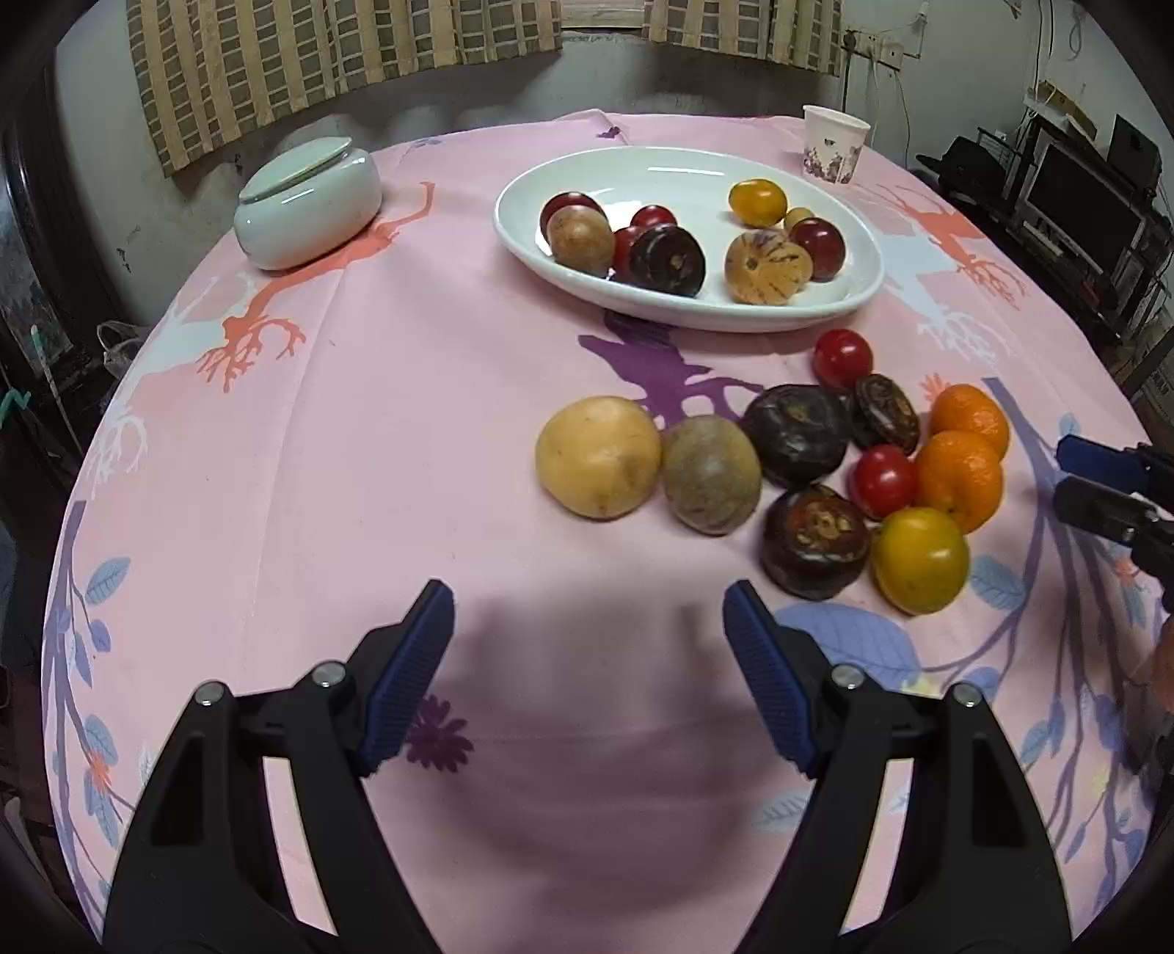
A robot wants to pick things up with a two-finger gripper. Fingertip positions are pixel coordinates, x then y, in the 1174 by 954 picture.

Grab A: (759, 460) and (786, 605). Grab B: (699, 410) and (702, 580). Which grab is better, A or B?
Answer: B

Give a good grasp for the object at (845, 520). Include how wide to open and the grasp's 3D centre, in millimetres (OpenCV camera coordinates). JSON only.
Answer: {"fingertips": [[701, 410], [707, 580]], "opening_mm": 72, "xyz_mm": [44, 8, 162]}

